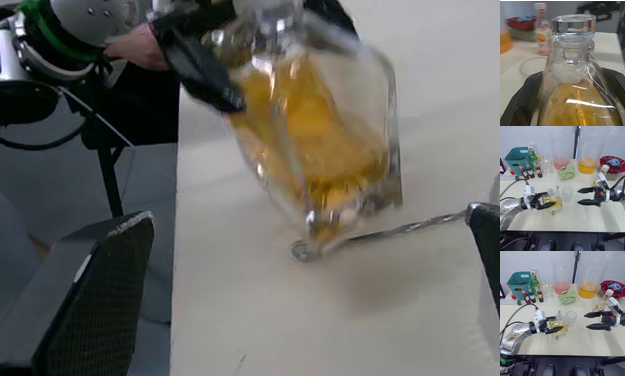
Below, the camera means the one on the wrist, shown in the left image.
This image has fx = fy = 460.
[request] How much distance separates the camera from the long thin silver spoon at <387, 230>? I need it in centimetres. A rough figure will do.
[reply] 30 centimetres
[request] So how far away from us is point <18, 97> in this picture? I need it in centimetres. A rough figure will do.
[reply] 36 centimetres
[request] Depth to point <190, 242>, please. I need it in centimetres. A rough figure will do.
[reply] 34 centimetres
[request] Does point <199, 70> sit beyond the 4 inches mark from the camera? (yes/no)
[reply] Yes
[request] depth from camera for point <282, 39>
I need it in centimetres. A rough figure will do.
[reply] 18 centimetres
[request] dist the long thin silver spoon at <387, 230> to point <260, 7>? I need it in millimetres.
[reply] 179 millimetres
